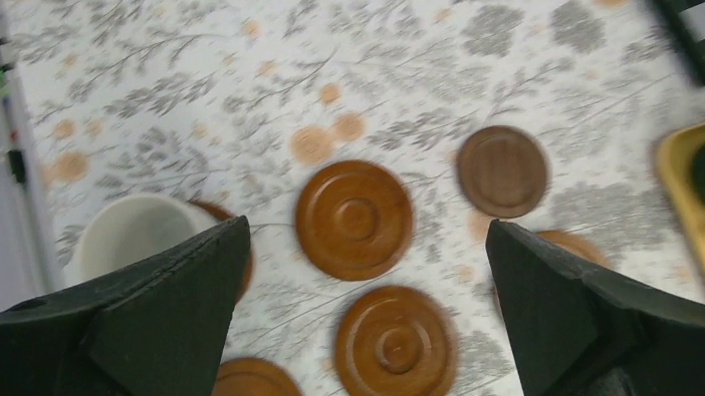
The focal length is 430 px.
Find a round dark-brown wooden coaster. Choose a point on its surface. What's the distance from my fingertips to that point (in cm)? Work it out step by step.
Where the fingertips would meet: at (367, 232), depth ≈ 14.9 cm
Round dark-brown wooden coaster: at (397, 336), depth ≈ 37.4 cm
Forward = object depth − fingertip depth = 37.4 − 14.9 = 22.5 cm
Right of the fingertips ≈ 2.3 cm
Down from the fingertips ≈ 11.9 cm
Total distance = √(forward² + right² + down²) = √(22.5² + 2.3² + 11.9²) = 25.6 cm
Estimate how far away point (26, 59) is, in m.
0.416
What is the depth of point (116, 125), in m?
0.407
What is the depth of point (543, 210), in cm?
40.9
